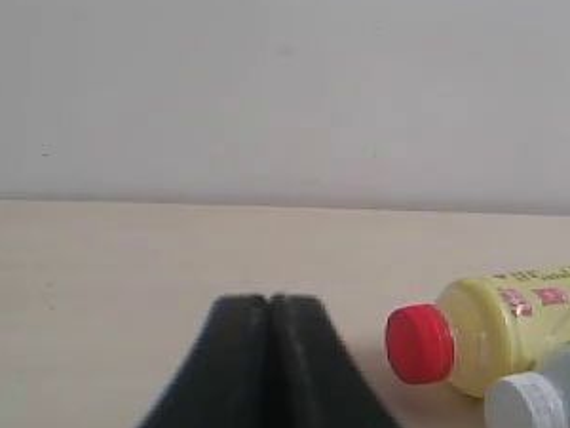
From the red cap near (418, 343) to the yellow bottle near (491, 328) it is 1.5 inches.
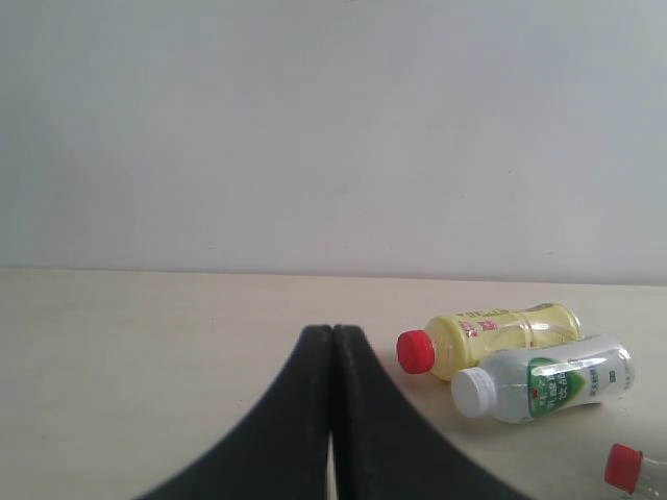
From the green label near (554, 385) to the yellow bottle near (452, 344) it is 3.6 inches.
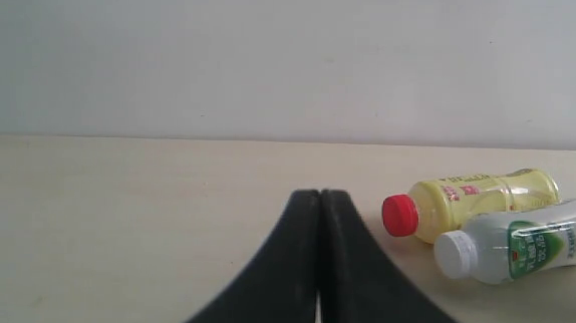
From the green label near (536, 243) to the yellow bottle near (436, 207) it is 3.6 inches.
